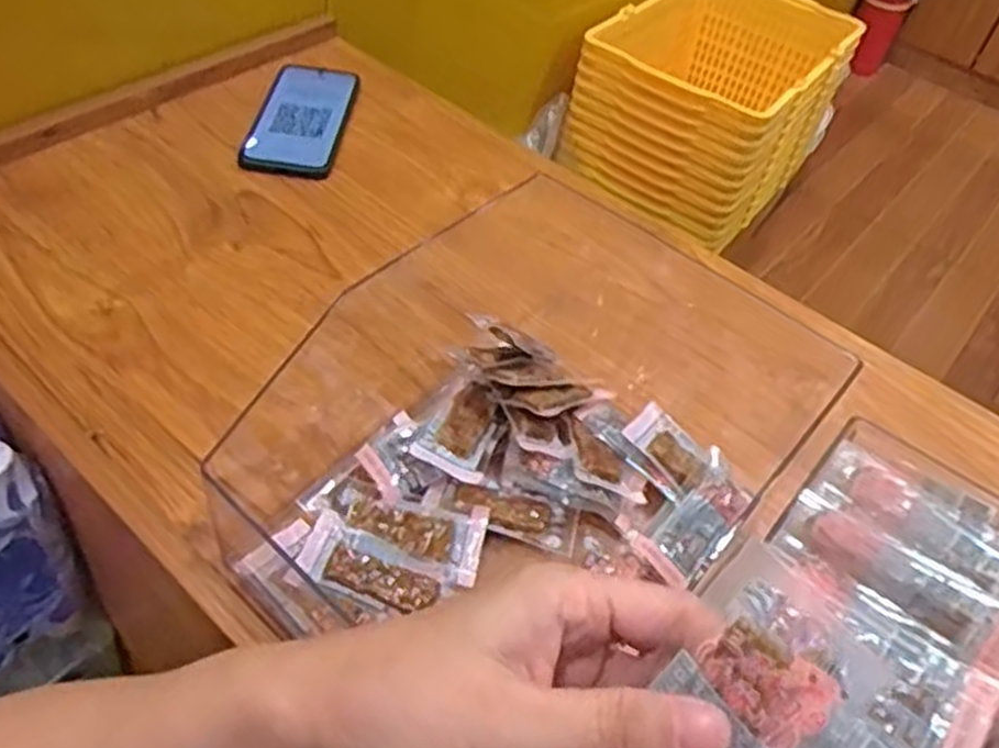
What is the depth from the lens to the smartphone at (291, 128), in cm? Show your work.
Opposite edges: (317, 67), (280, 174)
Real span across the line of sight ~ 10.4 cm
Apparent span = sqrt((317 - 280)**2 + (174 - 67)**2) = 113 px
Focal length ~ 860 px
Distance from the camera = focal length * real span / apparent span = 860 * 10.4 / 113 = 79.2 cm
